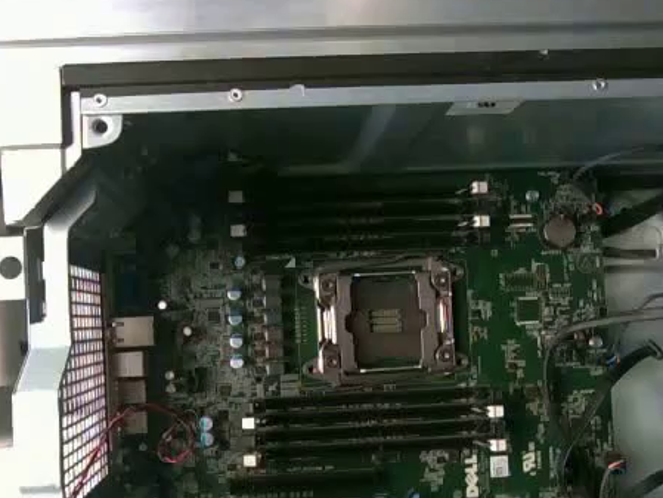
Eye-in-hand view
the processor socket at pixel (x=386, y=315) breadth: 3.2 inches
